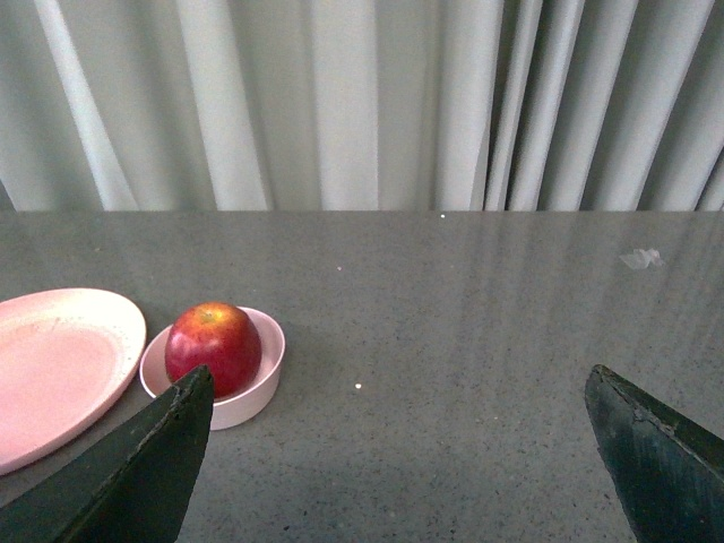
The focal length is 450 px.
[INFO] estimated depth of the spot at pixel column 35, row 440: 35.5 cm.
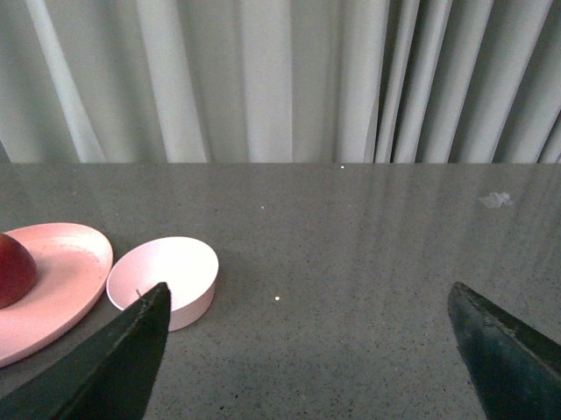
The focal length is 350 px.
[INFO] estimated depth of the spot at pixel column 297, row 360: 34.2 cm.
